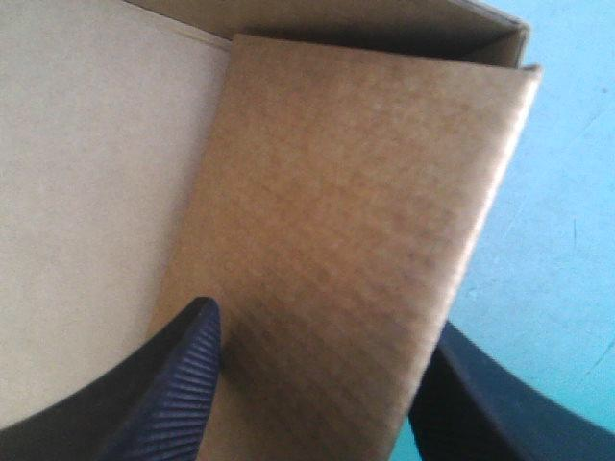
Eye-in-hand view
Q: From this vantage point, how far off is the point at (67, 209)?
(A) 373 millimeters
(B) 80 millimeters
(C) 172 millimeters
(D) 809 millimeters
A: C
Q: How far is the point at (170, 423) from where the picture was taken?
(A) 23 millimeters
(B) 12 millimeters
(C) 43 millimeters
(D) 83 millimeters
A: D
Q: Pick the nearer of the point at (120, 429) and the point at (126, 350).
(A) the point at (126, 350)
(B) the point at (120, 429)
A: B
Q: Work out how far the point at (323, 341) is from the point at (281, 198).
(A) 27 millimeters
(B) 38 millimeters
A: B
